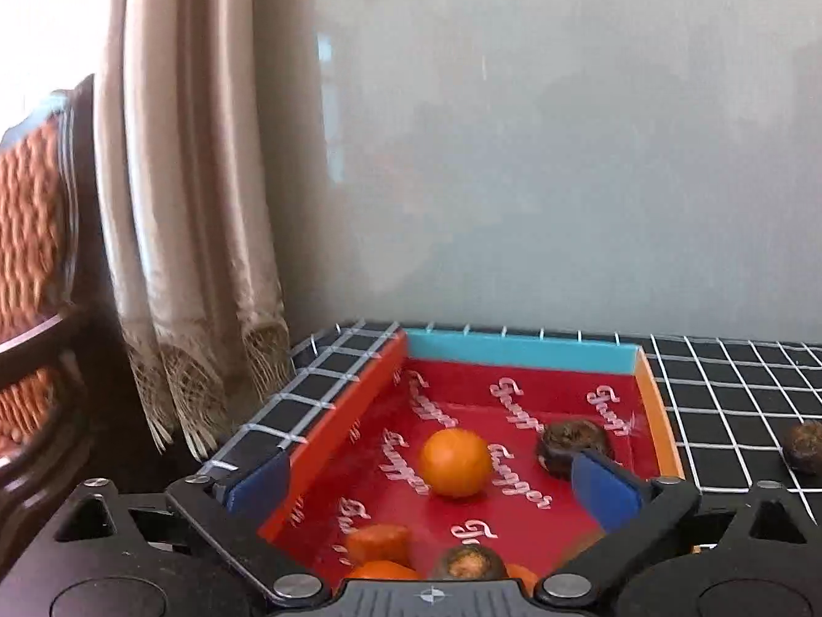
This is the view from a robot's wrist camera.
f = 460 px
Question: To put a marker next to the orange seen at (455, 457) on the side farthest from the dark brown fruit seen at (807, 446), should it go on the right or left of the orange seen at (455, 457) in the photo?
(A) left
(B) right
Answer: A

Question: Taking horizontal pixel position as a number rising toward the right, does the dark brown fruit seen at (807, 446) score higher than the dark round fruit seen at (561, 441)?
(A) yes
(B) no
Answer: A

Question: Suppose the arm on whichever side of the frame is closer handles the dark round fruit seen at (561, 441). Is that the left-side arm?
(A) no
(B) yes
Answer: A

